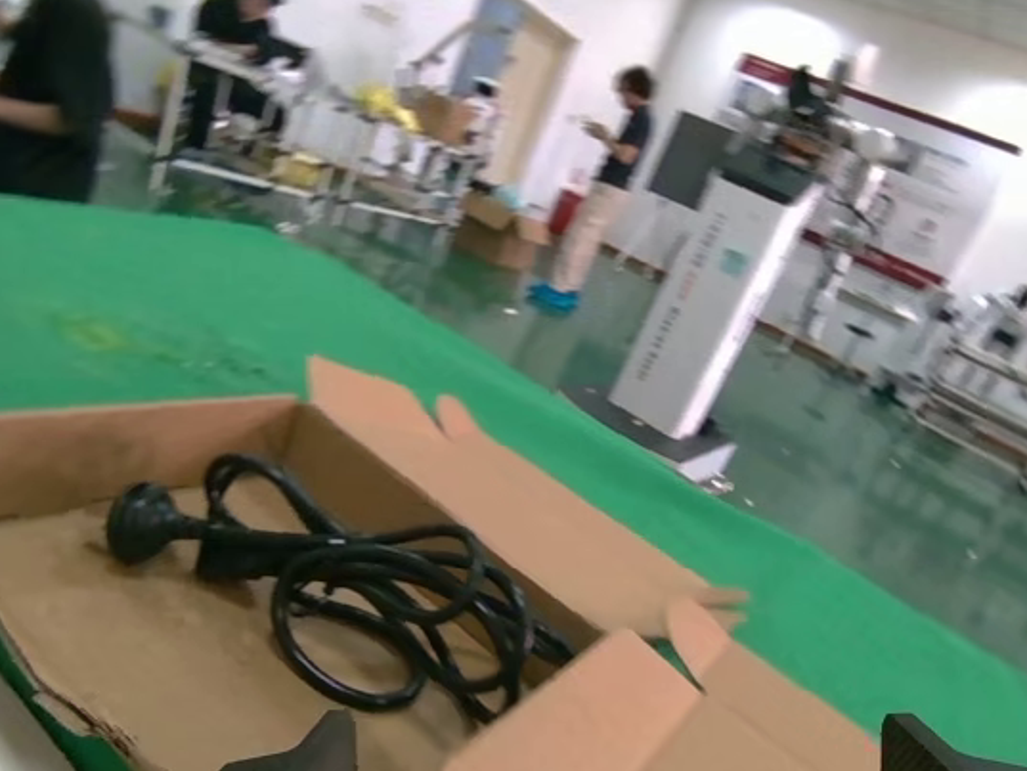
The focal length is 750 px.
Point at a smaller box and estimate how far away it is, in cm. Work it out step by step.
Pixel: (496, 234)
Edges: (463, 219), (536, 249)
Apparent span = sqrt((536 - 463)^2 + (249 - 219)^2) = 79 px
Physical span ≈ 58.2 cm
Distance from the camera = focal length * physical span / apparent span = 750 * 58.2 / 79 = 552.5 cm
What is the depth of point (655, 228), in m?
6.708
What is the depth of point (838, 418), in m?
5.242
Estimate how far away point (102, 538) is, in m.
0.354
